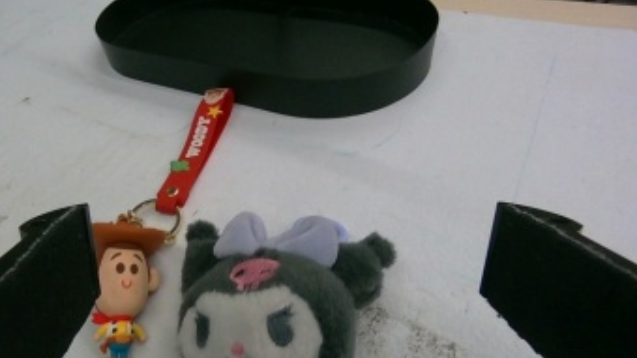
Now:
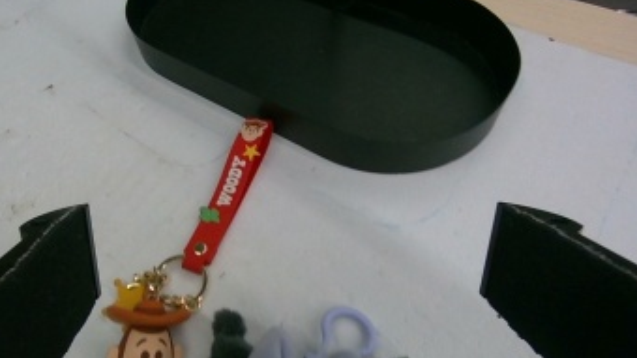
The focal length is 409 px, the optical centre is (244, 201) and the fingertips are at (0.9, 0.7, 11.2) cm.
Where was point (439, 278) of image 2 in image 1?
[400, 185]
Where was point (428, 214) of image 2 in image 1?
[382, 141]
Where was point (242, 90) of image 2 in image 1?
[202, 65]
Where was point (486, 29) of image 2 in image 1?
[408, 5]
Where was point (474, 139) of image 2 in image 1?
[412, 79]
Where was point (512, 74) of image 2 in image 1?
[433, 24]
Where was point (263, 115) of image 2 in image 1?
[223, 85]
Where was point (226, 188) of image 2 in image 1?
[193, 143]
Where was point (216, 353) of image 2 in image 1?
[190, 251]
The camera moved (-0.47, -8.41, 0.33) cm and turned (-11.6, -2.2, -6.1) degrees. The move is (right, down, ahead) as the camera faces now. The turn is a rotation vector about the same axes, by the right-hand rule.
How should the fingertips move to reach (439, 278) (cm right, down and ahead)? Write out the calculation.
Same point in image 1: (400, 185)
Lens distortion: small
Without the rotation = (400, 185) rotated by (11.6, 2.2, 6.1) degrees = (428, 118)
Disparity in y = 118 − 278 = -160 px
Pixels from centre = 118 − 201 = -83 px
Depth = (focal length × move down − pixels from centre × move ahead) / disparity = (409 × (-8.41) − (-83) × 0.33) / (-160) = (-3439.69 − (-27.39)) / (-160) = -3412.3 / (-160) = 21.3 cm
Right of the camera = (x − centre x) × depth / focal length = (439 − 244) × 21.3 / 409 = 10.2 cm
Down from the camera = (y − centre y) × depth / focal length = (278 − 201) × 21.3 / 409 = 4.0 cm
From the fingertips = (right, down, depth) − fingertips = (10.2, 4.0, 21.3) − (0.9, 0.7, 11.2) = (9.3, 3.3, 10.1) cm
If I closed now, would that point be between the fingertips? no
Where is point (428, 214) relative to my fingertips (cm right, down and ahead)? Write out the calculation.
Same point in image 1: (382, 141)
Lens distortion: small
Without the rotation = (382, 141) rotated by (11.6, 2.2, 6.1) degrees = (418, 68)
Disparity in y = 68 − 214 = -146 px
Pixels from centre = 68 − 201 = -133 px
Depth = (focal length × move down − pixels from centre × move ahead) / disparity = (409 × (-8.41) − (-133) × 0.33) / (-146) = (-3439.69 − (-43.89)) / (-146) = -3395.8 / (-146) = 23.3 cm
Right of the camera = (x − centre x) × depth / focal length = (428 − 244) × 23.3 / 409 = 10.5 cm
Down from the camera = (y − centre y) × depth / focal length = (214 − 201) × 23.3 / 409 = 0.7 cm
From the fingertips = (right, down, depth) − fingertips = (10.5, 0.7, 23.3) − (0.9, 0.7, 11.2) = (9.6, 0.0, 12.1) cm
If I closed now, would that point be between the fingertips? no
